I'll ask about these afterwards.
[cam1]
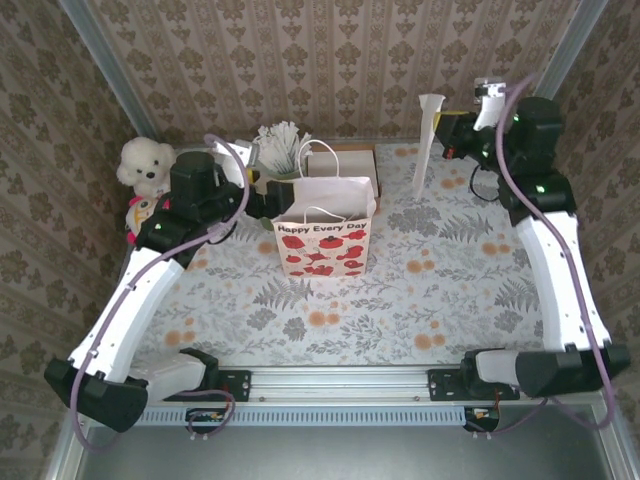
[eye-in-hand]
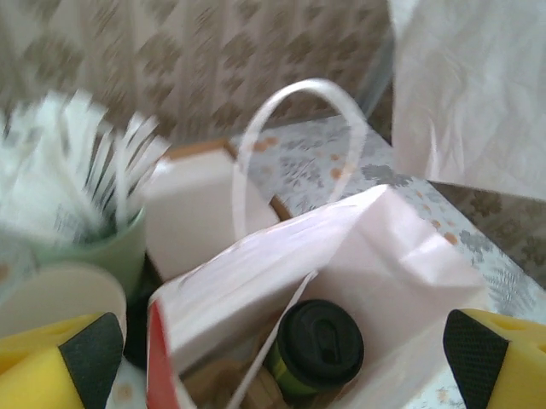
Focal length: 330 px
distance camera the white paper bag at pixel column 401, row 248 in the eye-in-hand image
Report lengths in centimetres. It's roughly 28.6 centimeters from the lens.
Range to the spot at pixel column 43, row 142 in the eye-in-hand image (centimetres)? Its depth is about 26.0 centimeters.
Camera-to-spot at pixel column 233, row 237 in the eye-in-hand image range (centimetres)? The camera is 45.7 centimeters from the spot at pixel column 233, row 237 in the eye-in-hand image.
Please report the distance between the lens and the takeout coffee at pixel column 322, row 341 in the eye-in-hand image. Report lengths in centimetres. About 32.2 centimeters.
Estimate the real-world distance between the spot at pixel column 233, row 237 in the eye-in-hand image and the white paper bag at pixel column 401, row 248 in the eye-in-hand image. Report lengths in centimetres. roughly 23.9 centimeters
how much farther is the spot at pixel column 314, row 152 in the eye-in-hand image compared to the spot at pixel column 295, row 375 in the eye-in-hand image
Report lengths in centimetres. It's 41.2 centimeters farther away.
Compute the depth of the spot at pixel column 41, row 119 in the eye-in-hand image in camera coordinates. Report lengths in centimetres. It's about 27.6 centimeters away.
